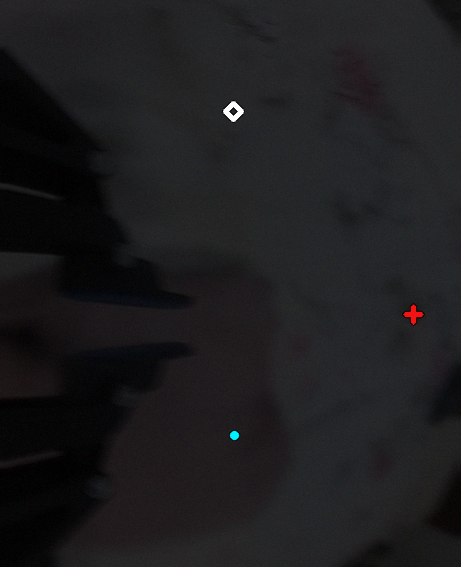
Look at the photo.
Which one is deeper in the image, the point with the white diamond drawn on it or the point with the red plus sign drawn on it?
the point with the red plus sign drawn on it

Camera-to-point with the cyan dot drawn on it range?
about 21.3 cm

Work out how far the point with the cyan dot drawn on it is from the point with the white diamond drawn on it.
about 24.9 cm

